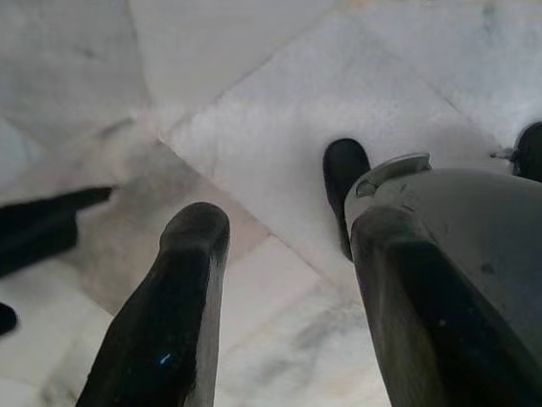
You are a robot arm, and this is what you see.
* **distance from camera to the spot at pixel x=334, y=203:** 56.0 cm
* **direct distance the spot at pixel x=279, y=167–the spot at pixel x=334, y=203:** 9.8 cm
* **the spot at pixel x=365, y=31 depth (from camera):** 54.1 cm
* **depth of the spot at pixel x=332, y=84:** 55.7 cm
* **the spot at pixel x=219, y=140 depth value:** 58.4 cm
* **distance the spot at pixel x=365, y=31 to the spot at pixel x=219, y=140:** 25.8 cm
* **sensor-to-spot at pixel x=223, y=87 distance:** 56.9 cm
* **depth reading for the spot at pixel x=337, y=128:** 56.8 cm
